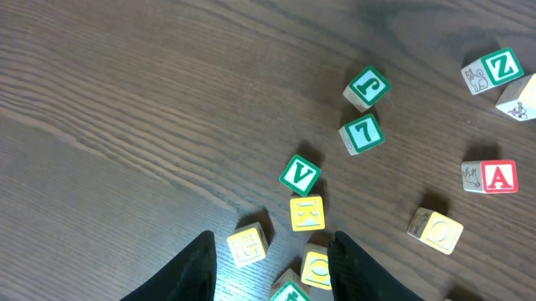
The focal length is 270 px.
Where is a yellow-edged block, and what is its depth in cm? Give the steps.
Pixel: (248, 243)
Endpoints: (242, 227), (254, 261)
Size in the image = sqrt((254 - 242)^2 + (261 - 227)^2) = 36 px
True size ≈ 3.3 cm
Depth = focal length * true size / size in the image = 270 * 3.3 / 36 = 24.8 cm
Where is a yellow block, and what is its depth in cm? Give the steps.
Pixel: (306, 206)
Endpoints: (305, 196), (308, 229)
Size in the image = sqrt((308 - 305)^2 + (229 - 196)^2) = 33 px
True size ≈ 3.1 cm
Depth = focal length * true size / size in the image = 270 * 3.1 / 33 = 25.4 cm
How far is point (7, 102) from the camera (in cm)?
32.2
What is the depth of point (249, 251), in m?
0.256
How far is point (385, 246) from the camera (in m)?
0.275
